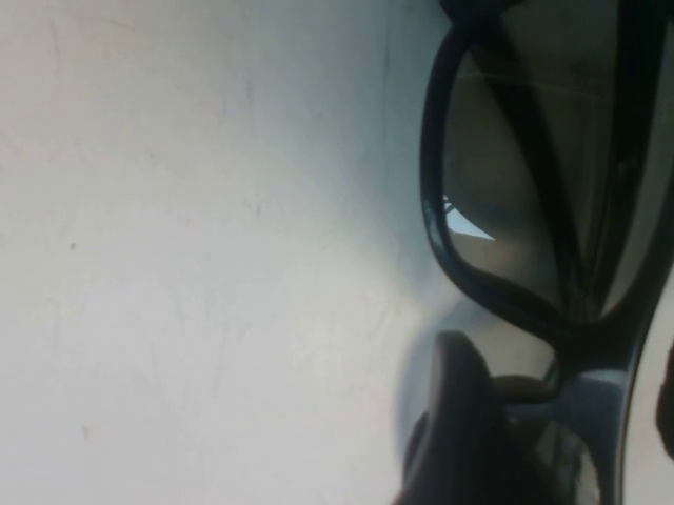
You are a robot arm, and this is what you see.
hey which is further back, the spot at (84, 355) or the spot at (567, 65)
The spot at (84, 355).

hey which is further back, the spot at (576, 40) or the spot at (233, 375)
The spot at (233, 375).

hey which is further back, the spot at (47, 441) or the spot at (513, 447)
The spot at (47, 441).

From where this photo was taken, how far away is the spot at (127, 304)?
13.5 cm.

